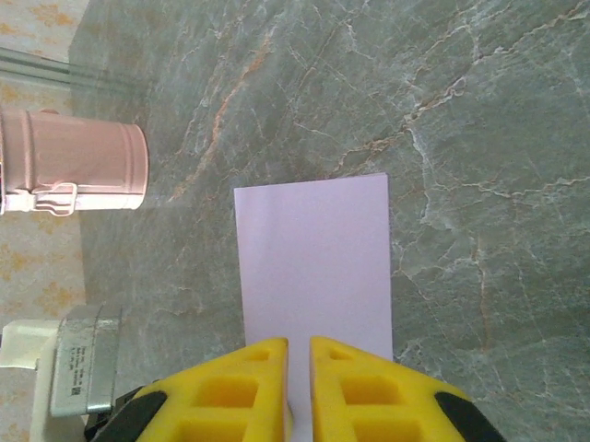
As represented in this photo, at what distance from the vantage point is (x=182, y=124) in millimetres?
301

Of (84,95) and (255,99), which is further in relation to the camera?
(84,95)

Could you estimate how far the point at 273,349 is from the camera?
8.1cm

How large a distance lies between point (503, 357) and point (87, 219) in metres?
0.588

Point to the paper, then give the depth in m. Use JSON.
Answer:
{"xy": [312, 257], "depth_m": 0.193}

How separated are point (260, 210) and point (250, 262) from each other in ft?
0.119

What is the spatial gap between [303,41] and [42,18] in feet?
1.797

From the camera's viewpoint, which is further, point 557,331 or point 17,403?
point 17,403

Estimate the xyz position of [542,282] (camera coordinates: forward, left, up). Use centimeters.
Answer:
(11.6, -7.9, -2.1)

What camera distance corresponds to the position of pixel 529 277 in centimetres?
11.9

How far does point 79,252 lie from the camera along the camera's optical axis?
62.6cm

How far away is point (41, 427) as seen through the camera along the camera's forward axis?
160mm

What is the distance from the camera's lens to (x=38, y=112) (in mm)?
314

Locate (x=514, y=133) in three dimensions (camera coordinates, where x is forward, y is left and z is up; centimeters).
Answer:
(12.1, -7.3, 2.9)

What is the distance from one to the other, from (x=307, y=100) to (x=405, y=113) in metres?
0.061

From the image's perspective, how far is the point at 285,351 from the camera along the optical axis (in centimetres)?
8.2

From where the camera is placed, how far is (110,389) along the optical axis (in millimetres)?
165

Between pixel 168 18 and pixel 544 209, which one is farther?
pixel 168 18
